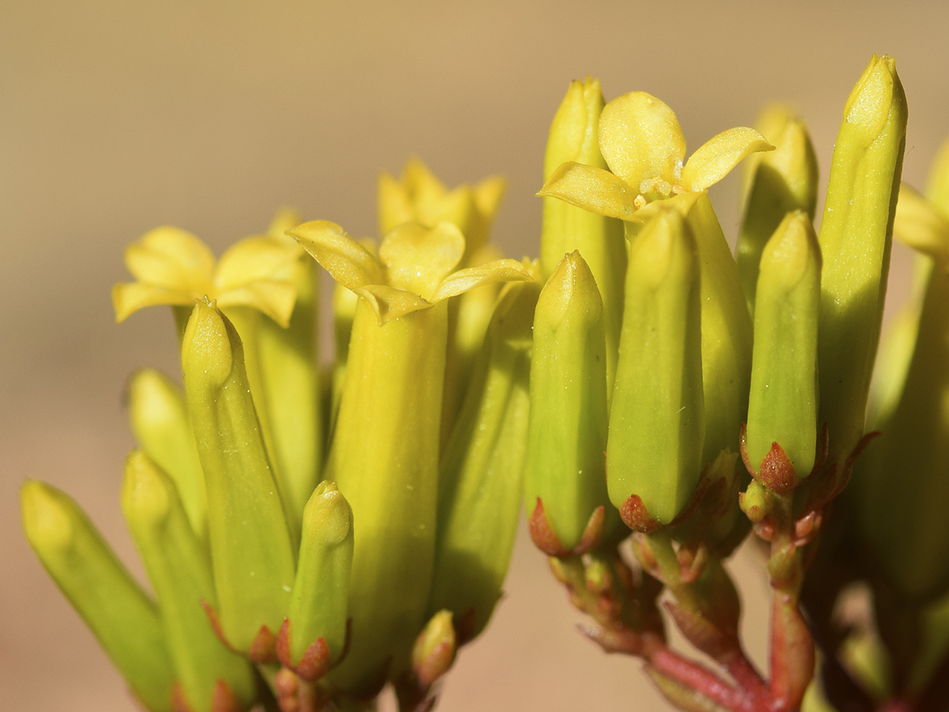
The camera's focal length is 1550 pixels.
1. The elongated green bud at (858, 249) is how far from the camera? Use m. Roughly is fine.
0.05m.
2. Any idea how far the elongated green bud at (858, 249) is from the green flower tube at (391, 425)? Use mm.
15mm.
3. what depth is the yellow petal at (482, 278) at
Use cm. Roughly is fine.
5cm.
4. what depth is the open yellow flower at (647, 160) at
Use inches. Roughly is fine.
2in.
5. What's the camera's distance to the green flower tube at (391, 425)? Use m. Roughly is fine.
0.05m.
